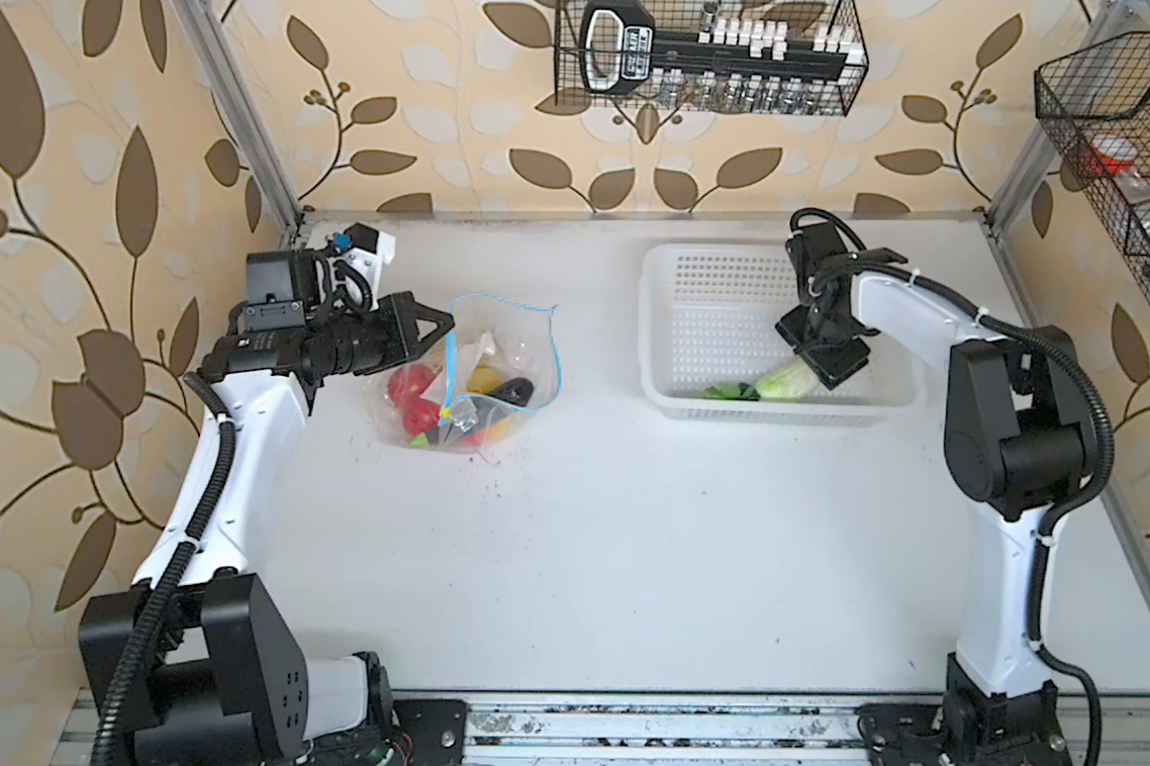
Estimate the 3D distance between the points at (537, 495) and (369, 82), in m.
0.623
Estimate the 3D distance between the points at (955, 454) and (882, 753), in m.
0.368
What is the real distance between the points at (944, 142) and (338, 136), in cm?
93.3
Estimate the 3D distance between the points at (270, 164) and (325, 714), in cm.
84.3
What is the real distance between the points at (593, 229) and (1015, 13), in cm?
66.8
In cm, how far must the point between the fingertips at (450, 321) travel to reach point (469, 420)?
11.4
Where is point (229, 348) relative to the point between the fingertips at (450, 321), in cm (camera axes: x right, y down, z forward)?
-12.8, 1.2, -22.7
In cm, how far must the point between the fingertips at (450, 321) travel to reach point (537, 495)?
26.7
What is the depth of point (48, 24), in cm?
74.2
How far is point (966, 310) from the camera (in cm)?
62.9
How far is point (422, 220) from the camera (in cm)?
122.3
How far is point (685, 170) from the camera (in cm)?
119.2
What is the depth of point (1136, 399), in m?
0.959
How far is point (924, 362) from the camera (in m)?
0.648
